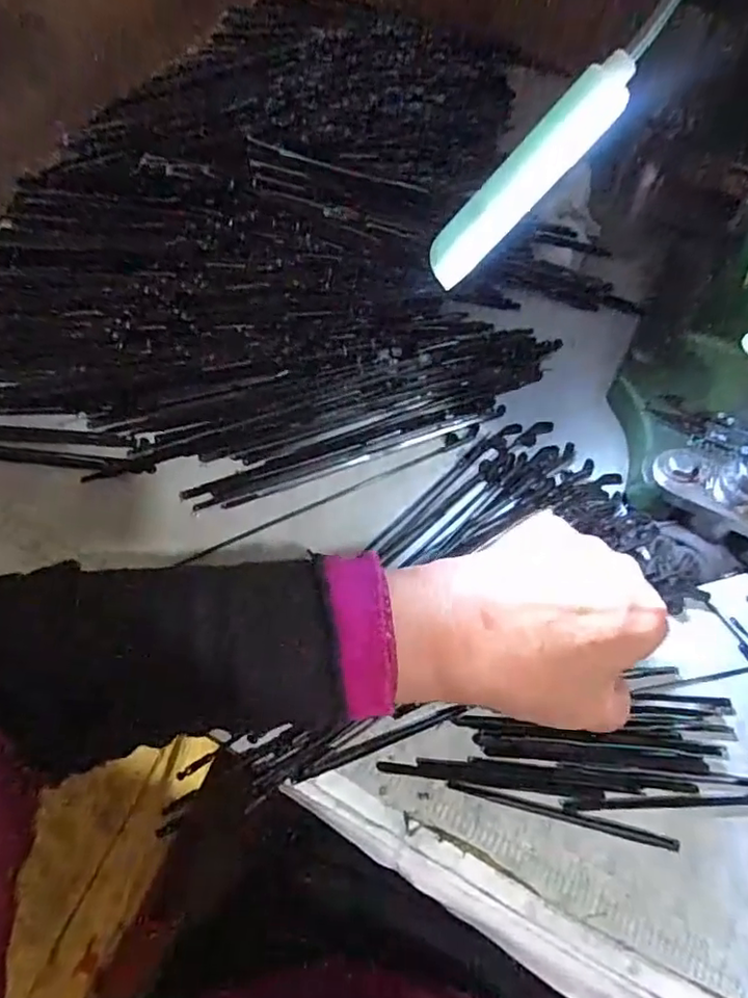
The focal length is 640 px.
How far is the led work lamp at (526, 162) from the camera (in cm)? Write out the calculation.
Edges: (634, 59), (434, 277)
Physical size ≈ 10.6 cm
Size in pixels = √((634 - 434)² + (277 - 59)²) = 296 px
Depth = focal length × physical size / size in pixels = 640 × 10.6 / 296 = 22.9 cm
